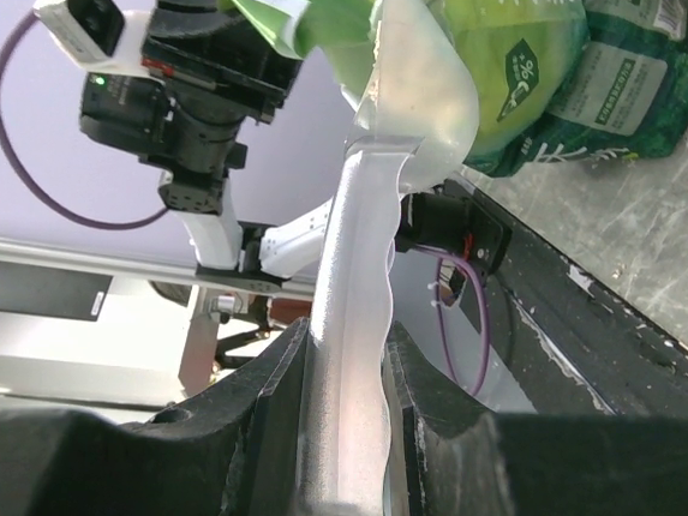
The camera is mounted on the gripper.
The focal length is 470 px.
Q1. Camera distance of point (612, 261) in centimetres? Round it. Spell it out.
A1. Thirty-two centimetres.

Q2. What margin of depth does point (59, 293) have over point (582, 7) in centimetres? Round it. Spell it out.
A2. Sixty-five centimetres.

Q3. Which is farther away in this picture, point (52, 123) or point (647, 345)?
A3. Point (52, 123).

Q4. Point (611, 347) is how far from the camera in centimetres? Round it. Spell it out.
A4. Thirty-one centimetres.

